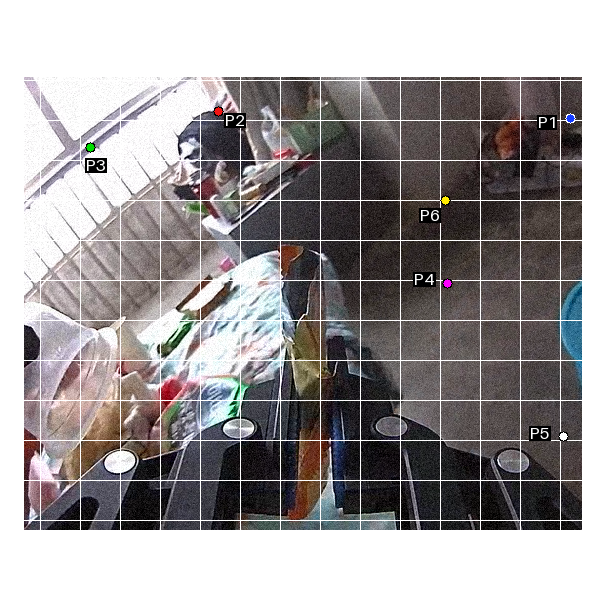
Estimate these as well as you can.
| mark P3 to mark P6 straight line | 2026 mm. |
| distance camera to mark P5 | 598 mm. |
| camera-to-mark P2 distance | 1676 mm. |
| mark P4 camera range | 1099 mm. |
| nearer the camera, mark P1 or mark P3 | Mark P1. |
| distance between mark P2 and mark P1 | 1591 mm. |
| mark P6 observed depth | 1411 mm. |
